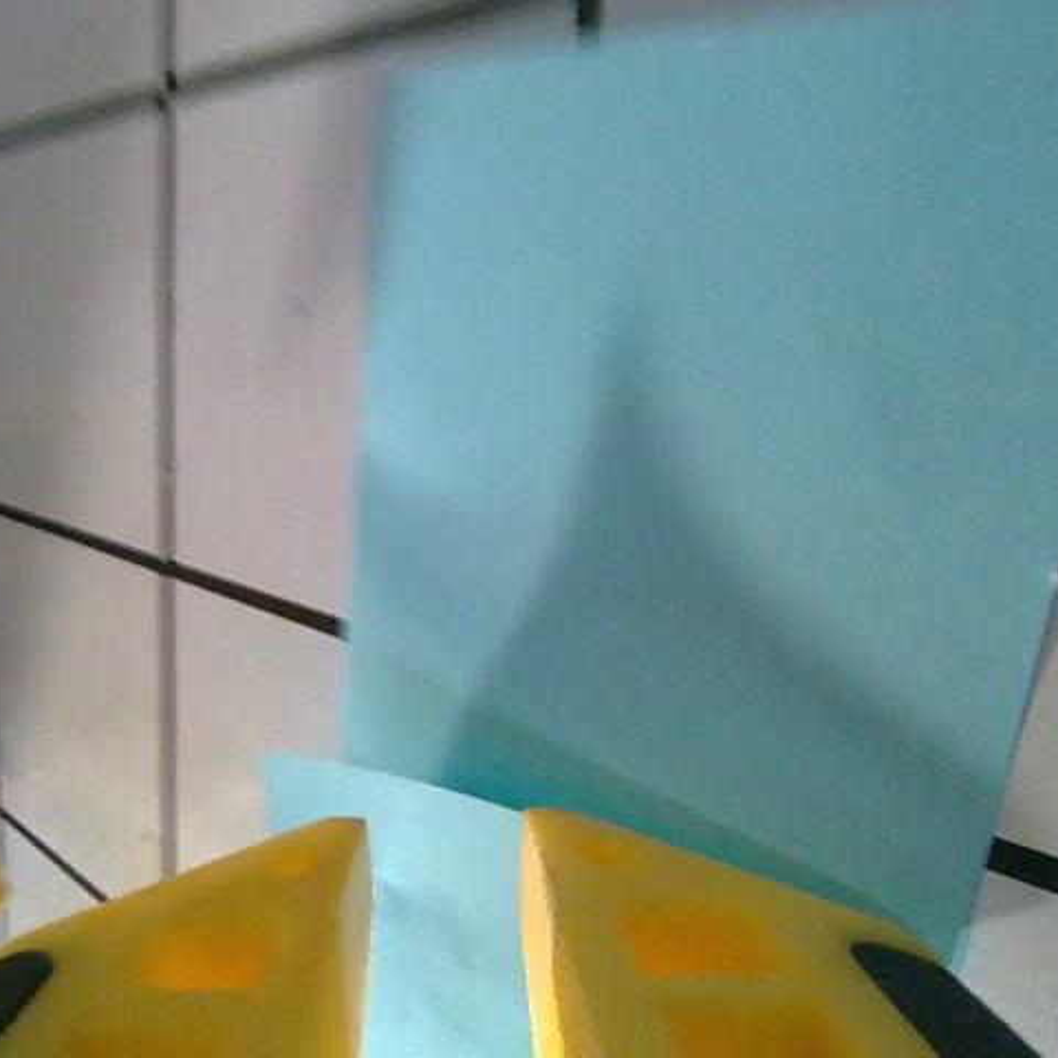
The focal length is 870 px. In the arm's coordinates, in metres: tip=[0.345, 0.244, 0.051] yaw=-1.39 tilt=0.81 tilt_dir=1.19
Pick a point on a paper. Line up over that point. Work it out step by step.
Paper: pixel (748, 307)
Where the gripper would land: (630, 762)
Gap right in the picture ≈ 0.018 m
Gap up in the picture ≈ 0.061 m
Picture right, in the arm's axes = (cos(yaw), sin(yaw)) = (cos(-1.39), sin(-1.39)) = (0.180, -0.984)
Picture up, in the arm's axes = (-sin(yaw), cos(yaw)) = (0.984, 0.180)
Move = gap right × picture right + gap up × picture up = 0.018 × (0.180, -0.984) + 0.061 × (0.984, 0.180) = (0.063, -0.007) m
Goal = tip + move = (0.345, 0.244) + (0.063, -0.007) = (0.408, 0.237) m
Distance to move = √(0.063² + (-0.007)²) = 0.063 m
Lined up before the move (within 0.02 m)? 0.063 ≥ 0.02, so no
